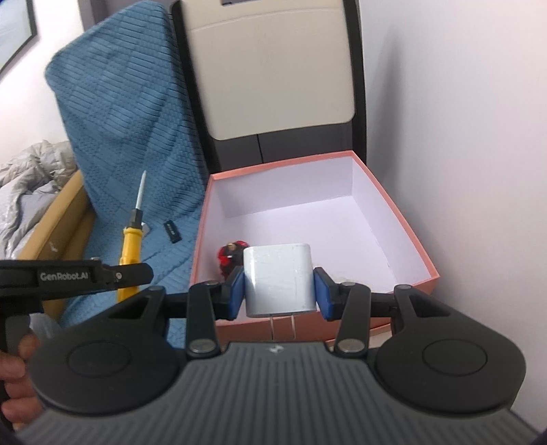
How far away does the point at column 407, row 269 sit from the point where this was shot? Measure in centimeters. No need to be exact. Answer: Roughly 34 centimeters.
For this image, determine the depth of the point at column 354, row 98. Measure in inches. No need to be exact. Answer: Roughly 18 inches.
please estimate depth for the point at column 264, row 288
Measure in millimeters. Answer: Roughly 122 millimeters.
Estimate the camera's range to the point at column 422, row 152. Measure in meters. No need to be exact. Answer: Roughly 0.46 meters.
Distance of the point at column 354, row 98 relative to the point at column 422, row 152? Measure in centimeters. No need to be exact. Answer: Roughly 18 centimeters.
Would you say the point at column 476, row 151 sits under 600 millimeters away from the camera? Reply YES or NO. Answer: YES.
